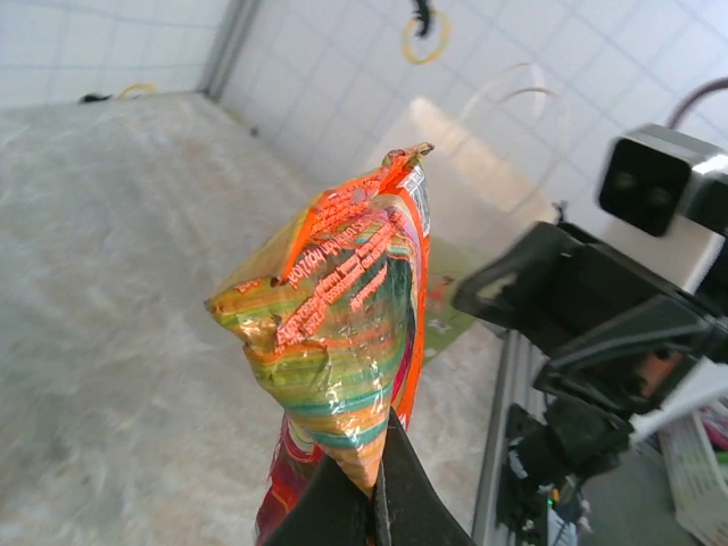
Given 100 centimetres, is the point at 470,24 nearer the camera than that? yes
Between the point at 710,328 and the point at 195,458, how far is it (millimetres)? 364 millimetres
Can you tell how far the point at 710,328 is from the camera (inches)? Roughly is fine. 8 inches
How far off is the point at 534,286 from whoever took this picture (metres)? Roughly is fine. 0.25 metres
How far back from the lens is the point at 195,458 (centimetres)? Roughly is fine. 37 centimetres
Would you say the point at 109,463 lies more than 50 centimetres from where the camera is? no
